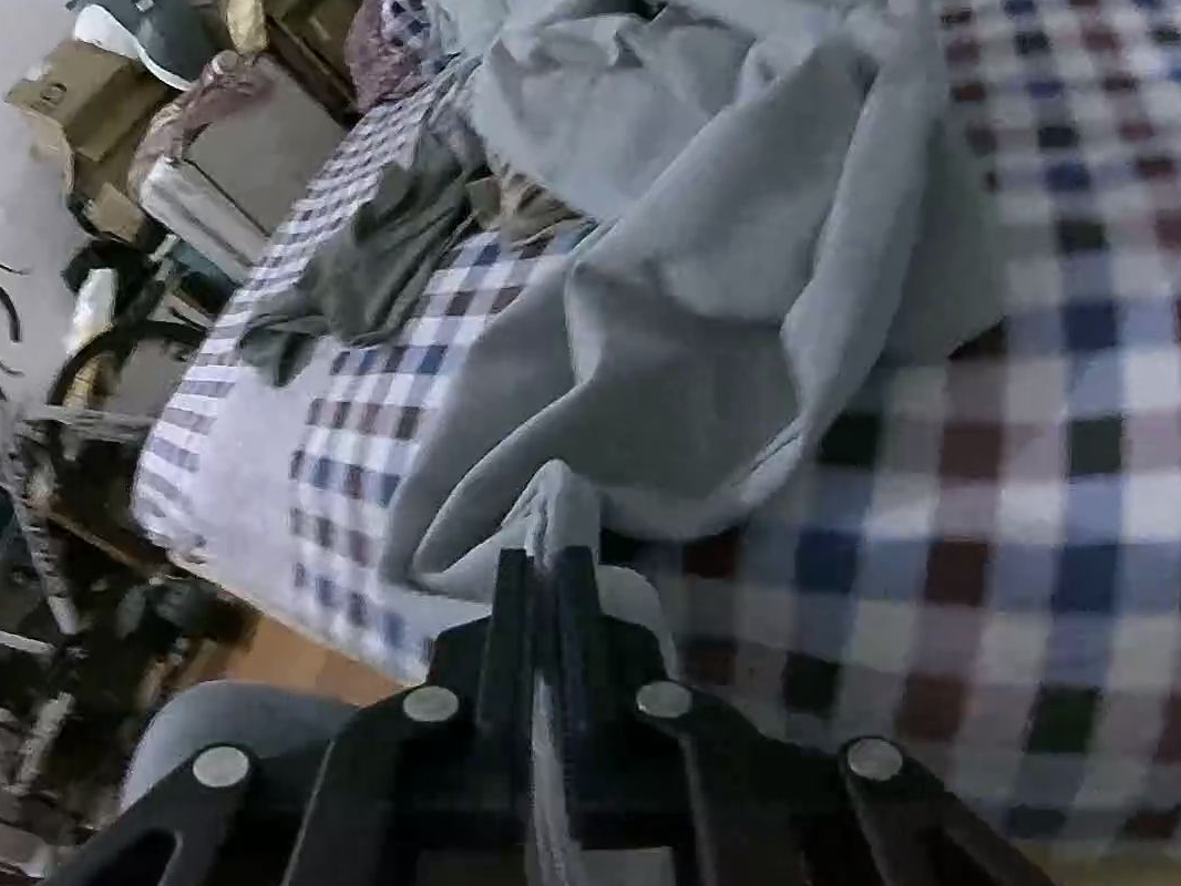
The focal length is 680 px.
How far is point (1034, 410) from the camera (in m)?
0.203
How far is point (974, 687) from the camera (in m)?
0.176
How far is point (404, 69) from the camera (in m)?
1.107
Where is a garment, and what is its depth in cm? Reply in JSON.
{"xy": [366, 279], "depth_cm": 56.7}
